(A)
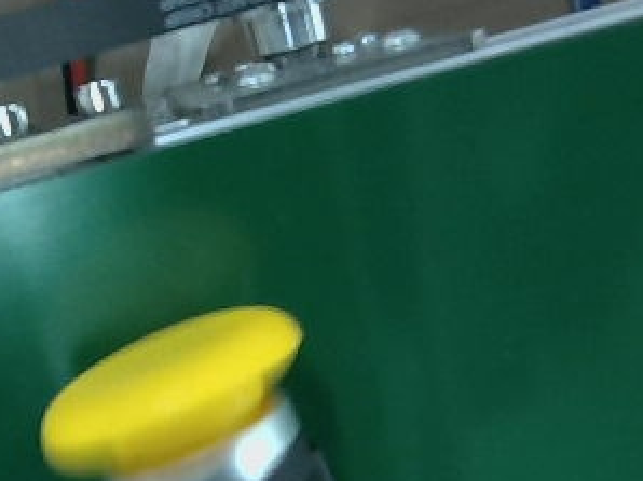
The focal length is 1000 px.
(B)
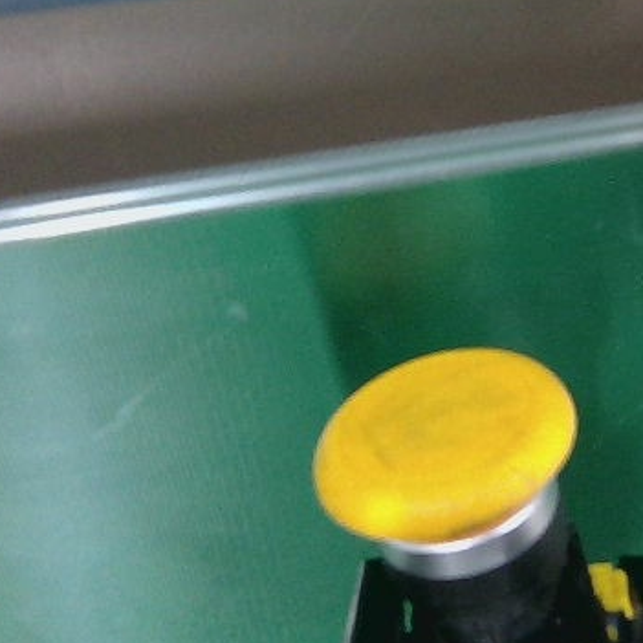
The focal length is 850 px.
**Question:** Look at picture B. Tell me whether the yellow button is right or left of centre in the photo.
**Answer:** right

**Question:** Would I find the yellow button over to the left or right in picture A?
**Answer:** left

